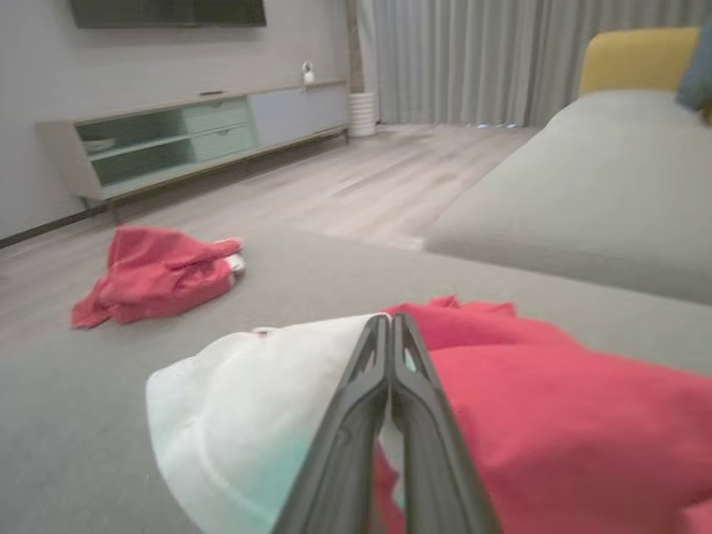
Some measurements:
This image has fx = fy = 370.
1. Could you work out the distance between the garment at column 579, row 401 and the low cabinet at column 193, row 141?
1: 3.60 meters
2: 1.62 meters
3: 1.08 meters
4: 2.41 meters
4
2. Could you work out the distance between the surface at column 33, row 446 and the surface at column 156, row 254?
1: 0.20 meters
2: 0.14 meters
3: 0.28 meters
1
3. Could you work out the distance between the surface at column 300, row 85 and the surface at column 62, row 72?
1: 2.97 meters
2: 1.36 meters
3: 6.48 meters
2
